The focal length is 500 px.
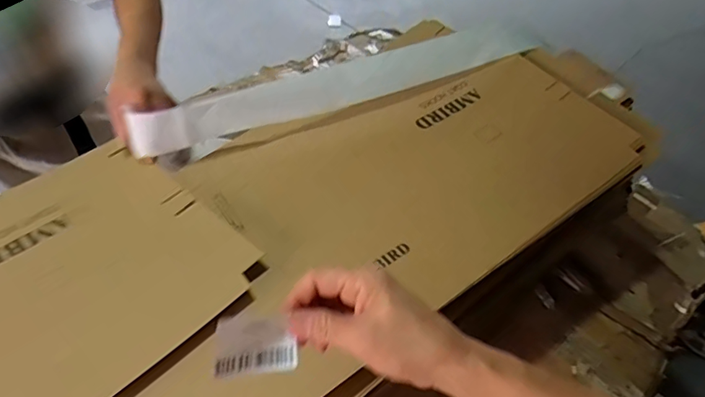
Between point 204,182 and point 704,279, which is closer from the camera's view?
point 204,182

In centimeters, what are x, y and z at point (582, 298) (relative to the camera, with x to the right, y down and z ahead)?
(37.3, 16.2, 80.5)

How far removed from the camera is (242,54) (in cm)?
217.2

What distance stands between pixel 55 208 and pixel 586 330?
2.471ft

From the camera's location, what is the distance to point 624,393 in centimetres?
69.3

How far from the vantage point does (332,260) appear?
59.3cm

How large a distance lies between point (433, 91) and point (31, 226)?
55.1 centimetres

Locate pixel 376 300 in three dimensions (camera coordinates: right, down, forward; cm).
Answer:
(1.6, 6.8, 33.2)

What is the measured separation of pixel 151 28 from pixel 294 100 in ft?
0.766

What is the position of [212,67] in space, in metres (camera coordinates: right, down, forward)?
(-0.608, -0.568, 2.147)

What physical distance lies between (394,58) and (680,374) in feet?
4.691

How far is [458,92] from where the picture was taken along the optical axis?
29.25 inches

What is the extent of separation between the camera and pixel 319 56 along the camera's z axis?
116.8 centimetres

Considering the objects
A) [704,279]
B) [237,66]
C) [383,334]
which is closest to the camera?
[383,334]

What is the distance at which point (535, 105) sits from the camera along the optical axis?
2.414 ft

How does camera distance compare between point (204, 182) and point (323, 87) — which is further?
point (323, 87)

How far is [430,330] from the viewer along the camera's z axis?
0.328m

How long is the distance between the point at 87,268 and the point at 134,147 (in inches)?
6.39

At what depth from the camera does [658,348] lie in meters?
0.758

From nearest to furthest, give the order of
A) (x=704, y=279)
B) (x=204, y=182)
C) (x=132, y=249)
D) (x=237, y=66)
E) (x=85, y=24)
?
(x=132, y=249), (x=204, y=182), (x=85, y=24), (x=704, y=279), (x=237, y=66)

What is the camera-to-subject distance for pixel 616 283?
83.3 centimetres

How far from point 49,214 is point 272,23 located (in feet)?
5.902
